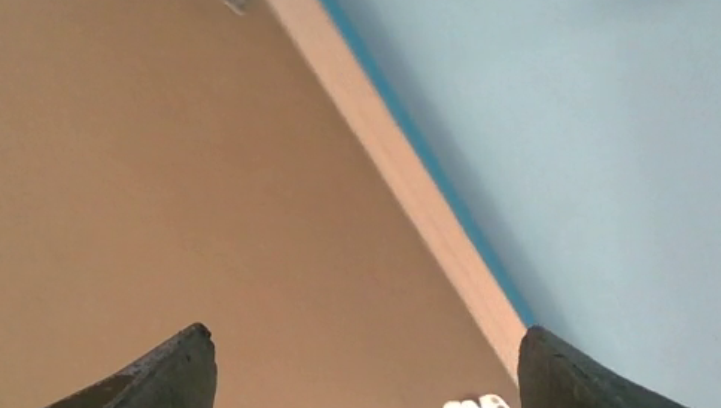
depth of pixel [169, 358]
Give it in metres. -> 0.116 metres
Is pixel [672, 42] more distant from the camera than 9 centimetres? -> Yes
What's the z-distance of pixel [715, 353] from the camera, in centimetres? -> 22.7 centimetres
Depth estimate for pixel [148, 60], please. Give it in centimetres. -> 25.1 centimetres
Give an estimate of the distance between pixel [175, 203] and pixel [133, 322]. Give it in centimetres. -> 6.2 centimetres
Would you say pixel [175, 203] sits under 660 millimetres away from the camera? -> Yes
